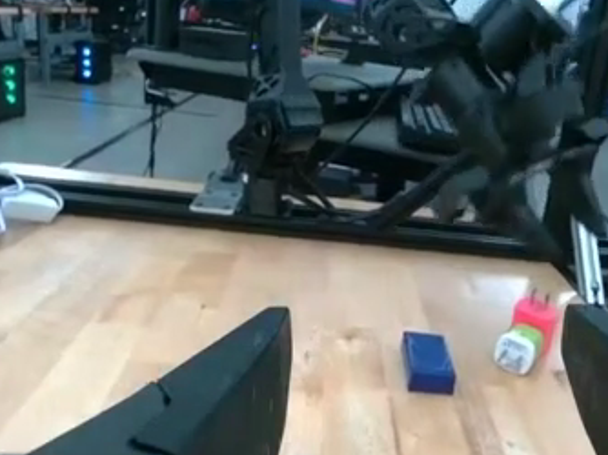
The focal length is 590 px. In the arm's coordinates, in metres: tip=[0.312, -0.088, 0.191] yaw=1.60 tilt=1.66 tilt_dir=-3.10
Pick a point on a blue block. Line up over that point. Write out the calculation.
Blue block: pixel (425, 361)
Where the gripper would land: below the image
Error right in the image ≈ 0.054 m
Error up in the image ≈ 0.300 m
Image right, in the arm's axes = (cos(yaw), sin(yaw)) = (cos(1.60), sin(1.60)) = (-0.029, 1.000)
Image up, in the arm's axes = (-sin(yaw), cos(yaw)) = (-1.000, -0.029)
Move = error right × image right + error up × image up = 0.054 × (-0.029, 1.000) + 0.300 × (-1.000, -0.029) = (-0.302, 0.045) m
Goal = tip + move = (0.312, -0.088) + (-0.302, 0.045) = (0.010, -0.043) m
Distance to move = √((-0.302)² + 0.045²) = 0.305 m
Lined up before the move (within 0.02 m)? 0.305 ≥ 0.02, so no
